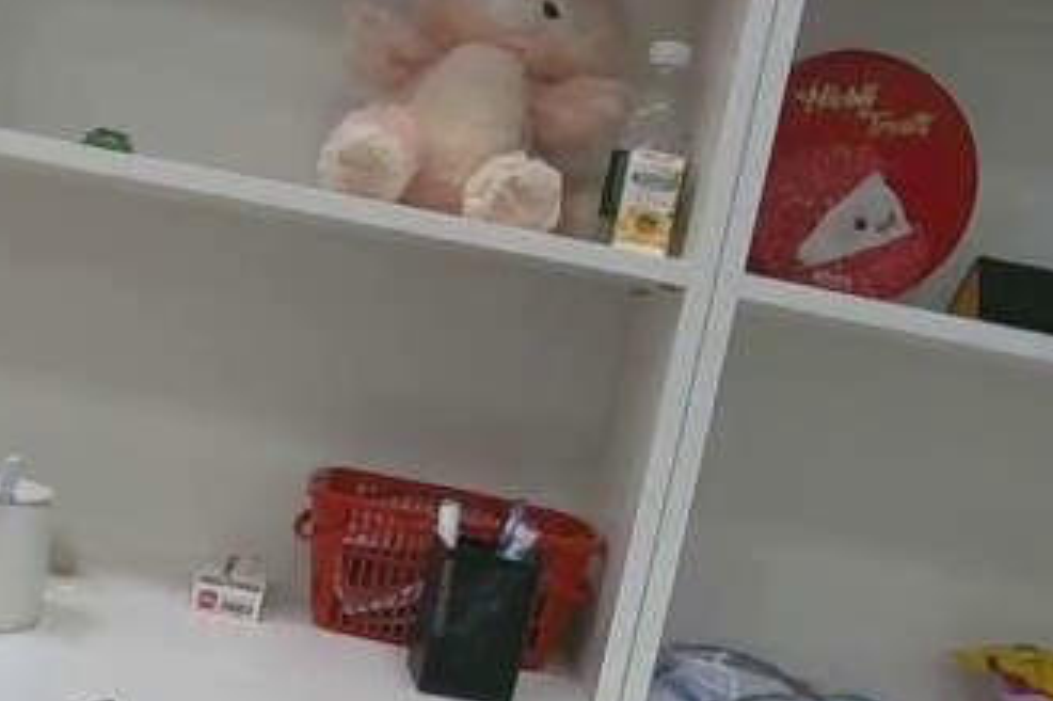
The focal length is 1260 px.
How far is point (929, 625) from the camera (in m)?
1.179
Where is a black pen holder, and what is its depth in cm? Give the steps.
Position in the image: (472, 632)
Endpoints: (455, 696), (492, 547)
Size in the image = sqrt((492 - 455)^2 + (696 - 547)^2) = 154 px
Actual size ≈ 11.4 cm
Depth = focal length * actual size / size in the image = 1260 * 11.4 / 154 = 93.3 cm
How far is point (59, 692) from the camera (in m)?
0.773
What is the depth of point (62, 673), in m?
0.809
